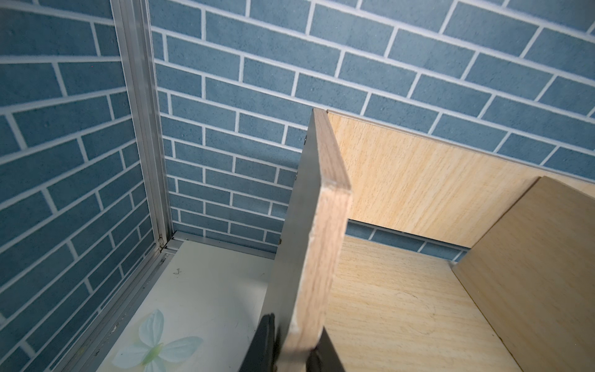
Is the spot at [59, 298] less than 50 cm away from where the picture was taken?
yes
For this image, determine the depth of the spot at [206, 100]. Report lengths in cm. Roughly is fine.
roughly 38 cm
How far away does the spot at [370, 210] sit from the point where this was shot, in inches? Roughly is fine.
roughly 8 in
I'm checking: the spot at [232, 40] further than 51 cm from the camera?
no
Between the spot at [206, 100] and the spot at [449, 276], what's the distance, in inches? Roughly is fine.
roughly 17 in
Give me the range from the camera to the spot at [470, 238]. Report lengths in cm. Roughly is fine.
roughly 21 cm
